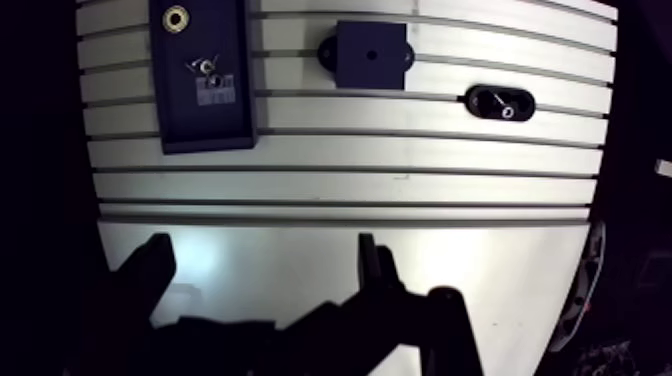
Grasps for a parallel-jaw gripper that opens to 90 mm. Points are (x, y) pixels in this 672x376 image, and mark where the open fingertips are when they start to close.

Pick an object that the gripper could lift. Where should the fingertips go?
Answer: [[504, 130], [507, 82]]

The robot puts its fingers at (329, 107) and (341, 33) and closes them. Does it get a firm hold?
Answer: No

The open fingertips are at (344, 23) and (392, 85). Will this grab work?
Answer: No

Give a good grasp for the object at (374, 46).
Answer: [[329, 53], [408, 55]]

